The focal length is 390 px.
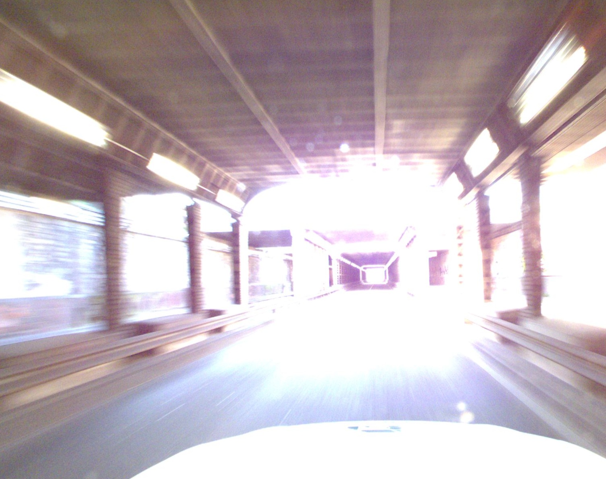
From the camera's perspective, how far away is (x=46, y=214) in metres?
15.0

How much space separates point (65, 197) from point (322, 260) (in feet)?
65.8

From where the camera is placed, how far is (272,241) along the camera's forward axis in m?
33.6

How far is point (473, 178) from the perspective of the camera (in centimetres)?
987

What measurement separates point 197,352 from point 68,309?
8.63 m

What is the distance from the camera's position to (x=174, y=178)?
10.0 metres

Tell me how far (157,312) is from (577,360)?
341 inches

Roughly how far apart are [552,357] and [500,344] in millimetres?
2645

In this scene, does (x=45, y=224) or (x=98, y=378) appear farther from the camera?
(x=45, y=224)

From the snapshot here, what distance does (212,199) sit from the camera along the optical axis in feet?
40.8

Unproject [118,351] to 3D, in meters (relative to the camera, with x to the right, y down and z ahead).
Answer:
(-2.95, 1.86, 7.03)

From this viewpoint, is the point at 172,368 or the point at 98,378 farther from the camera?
the point at 172,368

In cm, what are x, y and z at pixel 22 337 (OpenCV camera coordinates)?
(-402, 147, 655)

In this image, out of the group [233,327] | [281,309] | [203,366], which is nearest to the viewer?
[203,366]

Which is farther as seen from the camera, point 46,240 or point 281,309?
point 281,309

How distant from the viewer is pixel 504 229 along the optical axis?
86.0 ft

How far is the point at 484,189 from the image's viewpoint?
32.0ft

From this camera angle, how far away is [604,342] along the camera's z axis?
3.99 m

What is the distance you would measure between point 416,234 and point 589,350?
20719 mm

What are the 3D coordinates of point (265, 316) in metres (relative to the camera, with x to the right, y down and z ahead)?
(-1.29, 2.96, 15.37)

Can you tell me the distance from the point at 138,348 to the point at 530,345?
667 centimetres

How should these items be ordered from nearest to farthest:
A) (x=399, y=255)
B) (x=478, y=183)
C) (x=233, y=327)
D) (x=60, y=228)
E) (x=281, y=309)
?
(x=478, y=183) < (x=233, y=327) < (x=60, y=228) < (x=281, y=309) < (x=399, y=255)

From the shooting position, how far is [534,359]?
5259mm
